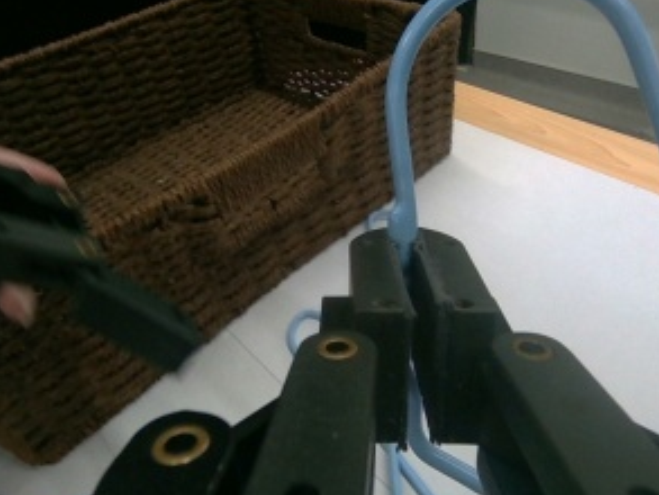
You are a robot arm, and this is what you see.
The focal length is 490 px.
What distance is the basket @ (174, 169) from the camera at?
About 0.461m.
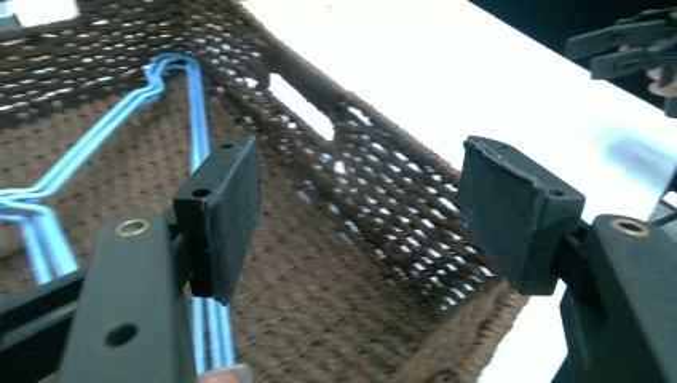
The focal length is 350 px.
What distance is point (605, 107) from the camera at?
About 0.498m.
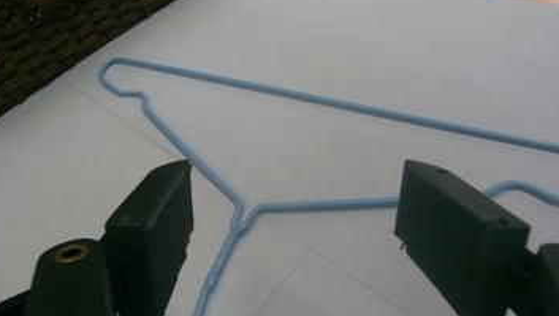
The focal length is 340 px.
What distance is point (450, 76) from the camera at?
About 0.261m.
